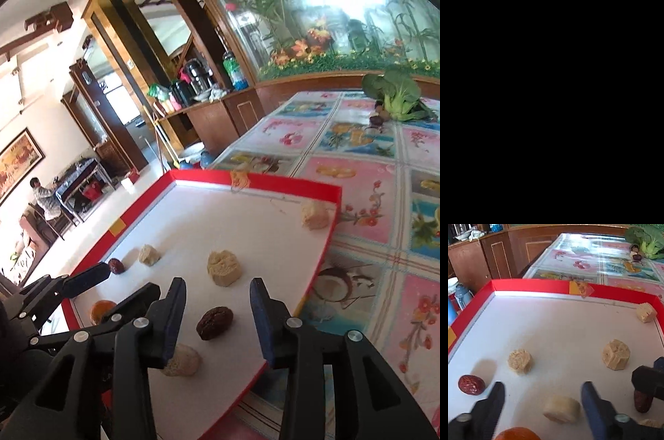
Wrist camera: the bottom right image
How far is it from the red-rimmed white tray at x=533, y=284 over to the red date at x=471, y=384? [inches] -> 6.5in
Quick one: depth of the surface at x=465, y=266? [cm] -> 126.7cm
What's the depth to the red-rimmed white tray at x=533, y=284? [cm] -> 23.9cm
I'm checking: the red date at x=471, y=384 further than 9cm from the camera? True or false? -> true
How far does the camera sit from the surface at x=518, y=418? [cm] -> 12.0cm
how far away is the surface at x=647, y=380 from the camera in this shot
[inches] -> 3.6in
